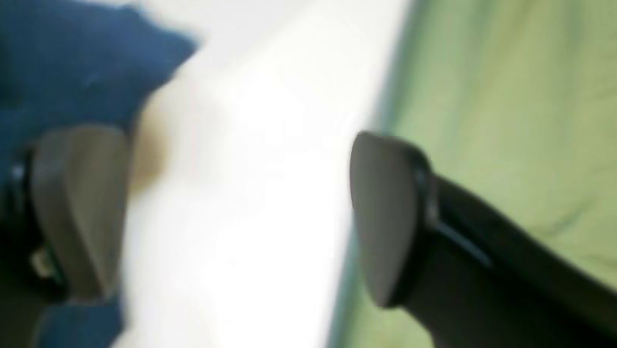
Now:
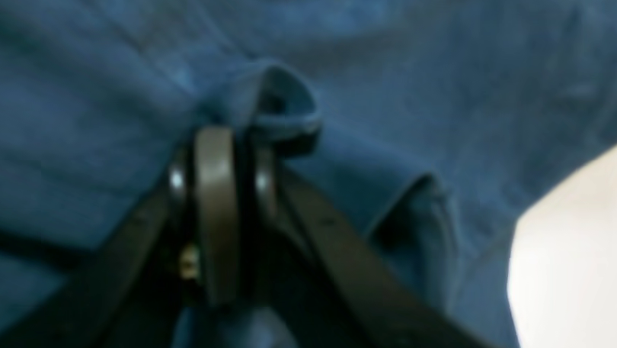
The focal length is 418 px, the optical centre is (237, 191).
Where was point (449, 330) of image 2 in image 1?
on the gripper
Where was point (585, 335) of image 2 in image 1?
[155, 284]
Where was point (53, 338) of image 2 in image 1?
on the gripper
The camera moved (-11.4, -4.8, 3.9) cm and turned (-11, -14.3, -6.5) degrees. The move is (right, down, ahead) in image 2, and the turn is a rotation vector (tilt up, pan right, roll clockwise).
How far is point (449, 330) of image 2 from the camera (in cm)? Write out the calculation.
In image 1: it moves with the camera, so can't triangulate
Depth: about 5.7 cm
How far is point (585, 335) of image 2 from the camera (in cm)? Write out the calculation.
In image 1: (155, 284)
Lens distortion: small
Corrected for the turn = (155, 284) rotated by (11, 14.3, 6.5) degrees = (256, 197)
Parallax in x = 256 - 585 = -329 px
Pixels from centre = 256 - 237 = 19 px
Depth = (focal length * move right - pixels from centre * move ahead) / parallax = (418 * (-11.4) - 19 * 3.9) / (-329) = (-4765.2 - 74.1) / (-329) = -4839.3 / (-329) = 14.7 cm
